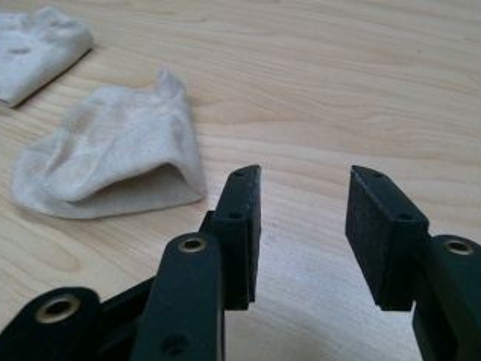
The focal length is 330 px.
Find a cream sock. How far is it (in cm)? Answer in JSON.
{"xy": [116, 166], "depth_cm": 15.1}
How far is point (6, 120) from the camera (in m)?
0.204
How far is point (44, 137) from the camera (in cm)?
18.1
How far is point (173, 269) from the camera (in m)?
0.062
